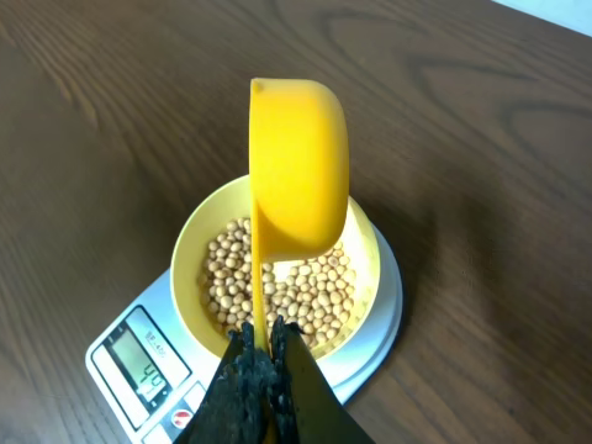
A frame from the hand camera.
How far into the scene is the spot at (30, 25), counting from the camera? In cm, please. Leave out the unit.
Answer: 49.5
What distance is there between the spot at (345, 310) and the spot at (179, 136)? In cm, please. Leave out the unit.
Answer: 23.8
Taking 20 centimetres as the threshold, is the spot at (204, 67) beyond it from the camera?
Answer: yes
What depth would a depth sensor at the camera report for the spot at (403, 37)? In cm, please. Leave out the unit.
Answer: 39.3
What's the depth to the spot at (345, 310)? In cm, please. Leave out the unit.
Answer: 24.5
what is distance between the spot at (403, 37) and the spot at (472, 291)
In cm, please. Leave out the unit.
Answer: 24.8
